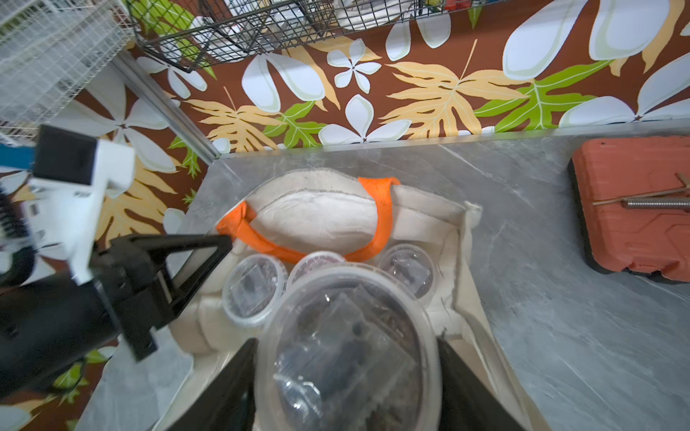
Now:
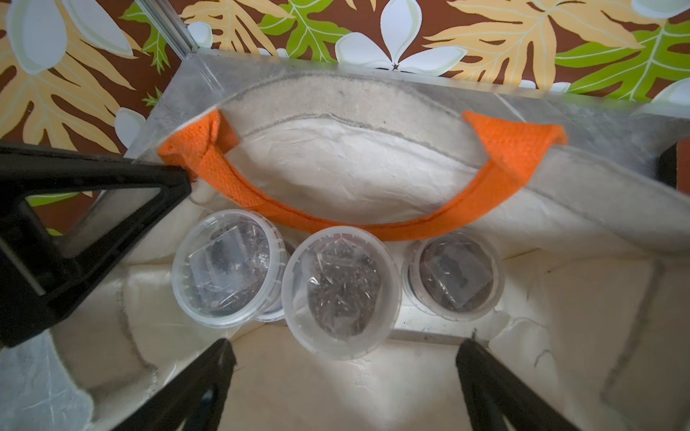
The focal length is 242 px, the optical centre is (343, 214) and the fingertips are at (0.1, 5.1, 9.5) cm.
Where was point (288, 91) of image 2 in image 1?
[279, 182]
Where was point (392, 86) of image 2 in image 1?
[328, 170]
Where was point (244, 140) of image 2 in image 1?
[259, 213]
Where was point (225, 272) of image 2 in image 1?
[253, 293]
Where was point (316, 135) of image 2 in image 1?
[299, 201]
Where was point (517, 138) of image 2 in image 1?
[377, 186]
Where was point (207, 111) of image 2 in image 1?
[239, 202]
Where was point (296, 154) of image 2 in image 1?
[290, 215]
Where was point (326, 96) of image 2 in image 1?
[299, 180]
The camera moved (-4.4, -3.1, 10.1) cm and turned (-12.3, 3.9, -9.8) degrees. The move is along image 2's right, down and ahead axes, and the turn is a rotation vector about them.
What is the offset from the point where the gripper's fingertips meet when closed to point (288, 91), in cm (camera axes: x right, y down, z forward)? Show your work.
In image 1: (279, 182)
Lens distortion: small, but non-square pixels can throw off triangulation
Depth by eye ≈ 13.1 cm
Right of the camera ≈ -3.0 cm
Down from the camera ≈ -6.2 cm
From the fingertips = (right, down, depth) − fingertips = (-3.0, -6.2, 13.1) − (0.1, 5.1, 9.5) = (-3.1, -11.3, 3.6) cm
Is that point where the fingertips would close? no
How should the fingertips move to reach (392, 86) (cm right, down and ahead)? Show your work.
In image 1: (328, 170)
Lens distortion: small
With the camera's turn undone = (328, 170) rotated by (12.3, -3.9, 9.8) degrees = (323, 109)
Disparity in x = 323 − 392 = -69 px
Pixels from centre = 323 − 343 = -20 px
Depth = (focal length × move right − pixels from centre × move ahead) ÷ disparity = (242 × (-4.4) − (-20) × 10.1) ÷ (-69) = (-1064.8 − (-202)) ÷ (-69) = -862.8 ÷ (-69) = 12.5 cm
Right of the camera ≈ 2.5 cm
Down from the camera ≈ -6.1 cm
From the fingertips = (right, down, depth) − fingertips = (2.5, -6.1, 12.5) − (0.1, 5.1, 9.5) = (2.4, -11.2, 3.0) cm
Is that point where the fingertips would close? no
